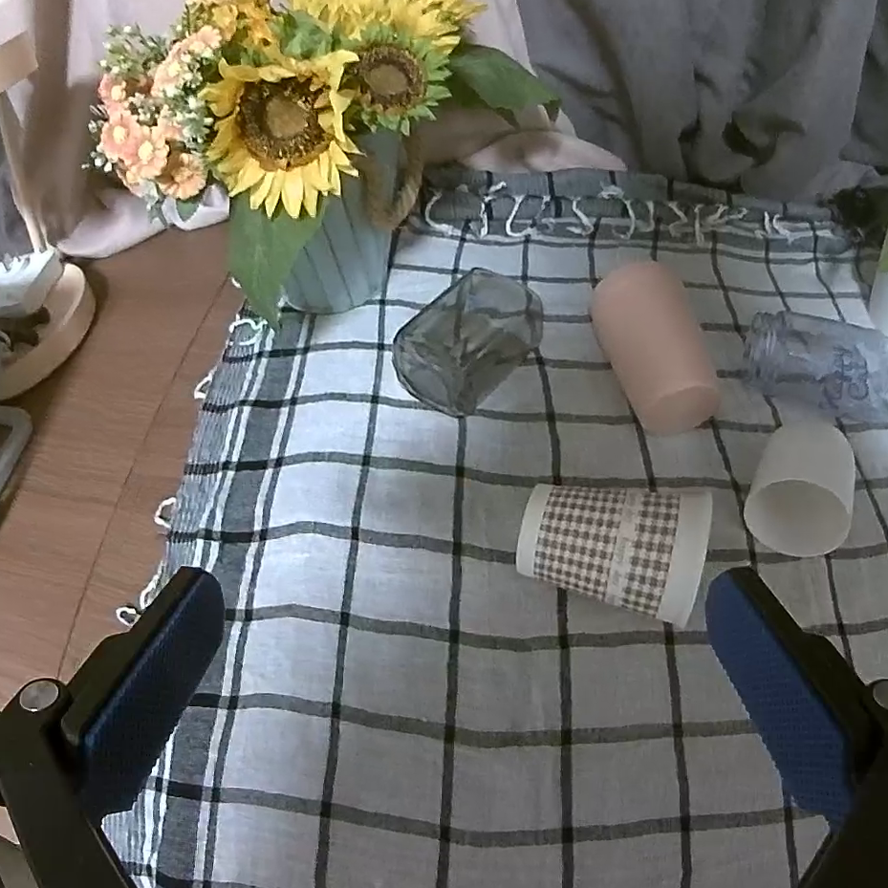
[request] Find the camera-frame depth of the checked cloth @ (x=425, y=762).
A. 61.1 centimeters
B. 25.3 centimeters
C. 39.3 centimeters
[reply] B
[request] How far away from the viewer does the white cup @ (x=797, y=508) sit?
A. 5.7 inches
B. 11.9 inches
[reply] B
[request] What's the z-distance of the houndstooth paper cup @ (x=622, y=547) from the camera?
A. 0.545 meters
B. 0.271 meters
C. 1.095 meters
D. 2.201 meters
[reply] B
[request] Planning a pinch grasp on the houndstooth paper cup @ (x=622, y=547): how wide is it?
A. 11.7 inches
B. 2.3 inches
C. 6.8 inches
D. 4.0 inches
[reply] B
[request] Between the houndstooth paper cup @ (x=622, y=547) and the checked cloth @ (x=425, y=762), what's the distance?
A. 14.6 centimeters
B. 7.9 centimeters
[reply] A
